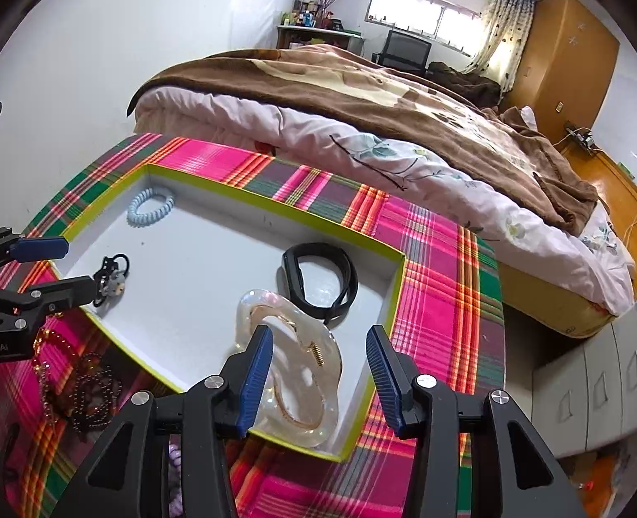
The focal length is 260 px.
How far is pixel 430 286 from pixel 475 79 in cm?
247.9

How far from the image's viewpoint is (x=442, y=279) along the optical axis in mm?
226

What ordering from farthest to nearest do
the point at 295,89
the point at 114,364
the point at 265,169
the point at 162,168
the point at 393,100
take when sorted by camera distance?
the point at 393,100 > the point at 295,89 > the point at 265,169 > the point at 162,168 > the point at 114,364

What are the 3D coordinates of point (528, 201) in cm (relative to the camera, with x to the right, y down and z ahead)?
(59.6, -17.1, 53.7)

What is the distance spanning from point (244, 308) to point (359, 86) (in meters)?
0.95

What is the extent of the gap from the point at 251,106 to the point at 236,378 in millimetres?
631

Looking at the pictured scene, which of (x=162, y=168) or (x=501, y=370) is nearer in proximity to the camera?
(x=501, y=370)

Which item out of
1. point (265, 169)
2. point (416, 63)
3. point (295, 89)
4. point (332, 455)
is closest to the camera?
point (332, 455)

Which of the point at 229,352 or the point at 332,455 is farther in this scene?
the point at 229,352

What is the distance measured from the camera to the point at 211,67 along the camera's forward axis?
1.994 ft

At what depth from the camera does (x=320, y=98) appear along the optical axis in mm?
614

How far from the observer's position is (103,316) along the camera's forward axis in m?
0.15

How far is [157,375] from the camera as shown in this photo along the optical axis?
108 millimetres

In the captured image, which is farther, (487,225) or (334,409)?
(487,225)

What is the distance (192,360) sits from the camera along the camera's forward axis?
0.14 m

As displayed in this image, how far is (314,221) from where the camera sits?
0.662 feet

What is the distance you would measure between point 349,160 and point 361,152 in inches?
1.20

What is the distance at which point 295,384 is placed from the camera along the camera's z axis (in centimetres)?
12.2

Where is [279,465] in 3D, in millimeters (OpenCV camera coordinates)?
(-23, 122, 116)

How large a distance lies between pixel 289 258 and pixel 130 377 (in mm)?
147

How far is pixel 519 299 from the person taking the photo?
549 mm

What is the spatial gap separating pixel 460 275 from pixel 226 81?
0.77 m

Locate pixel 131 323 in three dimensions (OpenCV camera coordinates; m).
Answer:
(-0.139, 0.047, 0.149)
